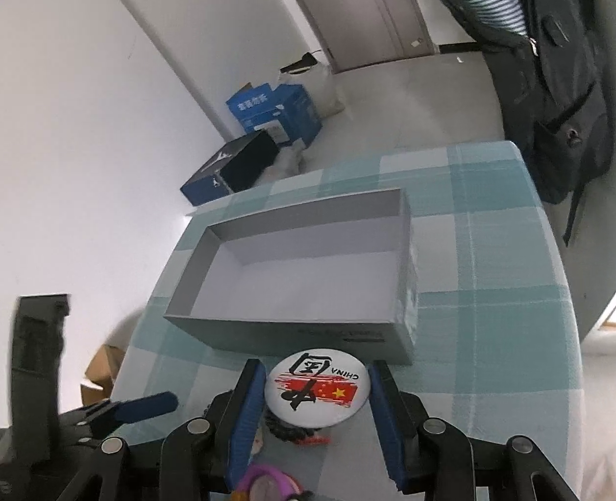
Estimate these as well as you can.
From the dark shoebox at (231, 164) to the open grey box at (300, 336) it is 977 millimetres.
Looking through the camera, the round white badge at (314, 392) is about 106 millimetres away.
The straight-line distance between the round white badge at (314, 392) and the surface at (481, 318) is 128 millimetres.
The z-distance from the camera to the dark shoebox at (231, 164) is 1039 millimetres.
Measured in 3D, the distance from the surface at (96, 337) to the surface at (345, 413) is 1070 millimetres.
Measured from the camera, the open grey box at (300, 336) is 172 millimetres away.
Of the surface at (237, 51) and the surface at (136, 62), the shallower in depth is the surface at (136, 62).
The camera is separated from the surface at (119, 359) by 758 millimetres.
